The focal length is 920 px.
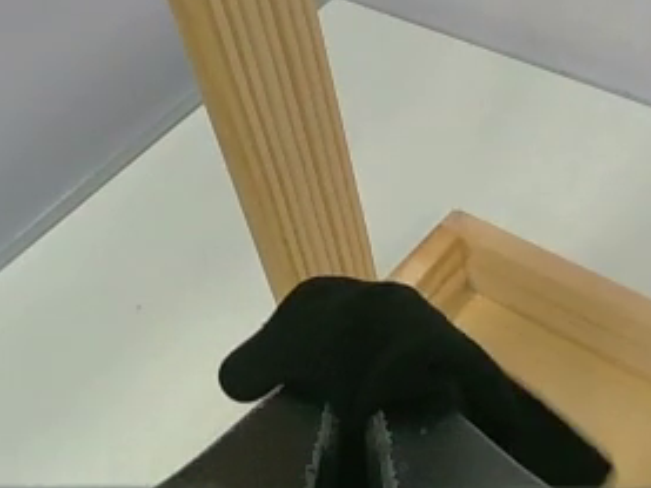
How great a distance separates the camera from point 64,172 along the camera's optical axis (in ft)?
2.377

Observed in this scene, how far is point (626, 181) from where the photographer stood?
569 mm

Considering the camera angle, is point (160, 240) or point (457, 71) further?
point (457, 71)

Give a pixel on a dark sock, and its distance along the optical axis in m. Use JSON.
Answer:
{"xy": [360, 343], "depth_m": 0.124}

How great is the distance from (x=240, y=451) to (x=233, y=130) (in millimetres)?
225

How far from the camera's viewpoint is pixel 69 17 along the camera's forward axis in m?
0.670

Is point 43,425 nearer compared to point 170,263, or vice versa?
point 43,425

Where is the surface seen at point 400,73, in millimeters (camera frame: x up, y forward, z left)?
(127, 678, -56)

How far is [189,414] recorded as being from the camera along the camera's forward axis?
0.518 m

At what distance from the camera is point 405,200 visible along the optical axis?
59.4cm

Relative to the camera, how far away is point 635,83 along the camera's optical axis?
2.050ft

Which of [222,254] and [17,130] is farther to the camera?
[17,130]

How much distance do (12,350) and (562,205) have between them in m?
0.351

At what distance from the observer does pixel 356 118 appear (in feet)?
2.152

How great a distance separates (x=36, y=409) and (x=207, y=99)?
1.005 ft

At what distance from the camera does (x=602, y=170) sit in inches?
22.77

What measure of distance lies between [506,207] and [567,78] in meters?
0.133

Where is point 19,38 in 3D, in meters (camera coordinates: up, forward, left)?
(0.145, 0.647, 0.214)
